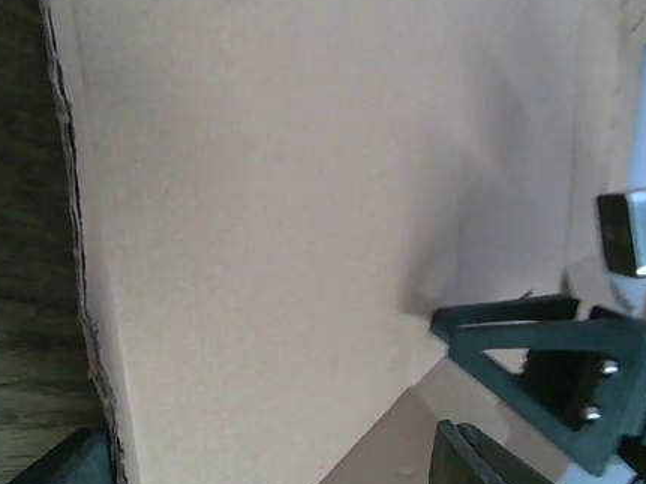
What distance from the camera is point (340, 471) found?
0.256m

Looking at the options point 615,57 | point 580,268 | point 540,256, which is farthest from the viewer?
point 615,57

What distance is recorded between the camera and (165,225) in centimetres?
16.1

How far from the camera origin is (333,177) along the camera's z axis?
23.2 centimetres

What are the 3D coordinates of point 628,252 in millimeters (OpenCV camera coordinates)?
(146, 5, 293)

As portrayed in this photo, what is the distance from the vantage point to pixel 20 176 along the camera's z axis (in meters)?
0.124

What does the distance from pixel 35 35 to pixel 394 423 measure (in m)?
0.236

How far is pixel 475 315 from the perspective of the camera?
30.7cm

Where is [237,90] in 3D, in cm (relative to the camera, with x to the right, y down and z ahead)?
(-2.7, -4.7, 18.1)

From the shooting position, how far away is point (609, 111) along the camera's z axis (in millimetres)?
688

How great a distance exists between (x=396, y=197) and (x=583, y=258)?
1.401 ft

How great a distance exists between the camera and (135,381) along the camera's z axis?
15.7 cm

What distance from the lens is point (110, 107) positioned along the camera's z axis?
0.142 m

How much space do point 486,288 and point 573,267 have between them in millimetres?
243

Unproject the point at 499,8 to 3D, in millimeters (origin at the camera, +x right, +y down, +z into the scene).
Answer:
(108, -144, 370)

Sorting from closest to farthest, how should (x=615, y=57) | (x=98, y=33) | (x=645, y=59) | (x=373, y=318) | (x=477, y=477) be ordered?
1. (x=477, y=477)
2. (x=98, y=33)
3. (x=373, y=318)
4. (x=615, y=57)
5. (x=645, y=59)

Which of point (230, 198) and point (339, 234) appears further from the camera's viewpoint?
point (339, 234)

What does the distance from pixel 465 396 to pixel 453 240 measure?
8.8 cm

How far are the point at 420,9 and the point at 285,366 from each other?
0.583ft

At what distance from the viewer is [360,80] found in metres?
0.241

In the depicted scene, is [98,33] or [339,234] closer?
[98,33]

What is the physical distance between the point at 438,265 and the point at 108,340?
0.714ft

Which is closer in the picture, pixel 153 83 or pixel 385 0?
pixel 153 83
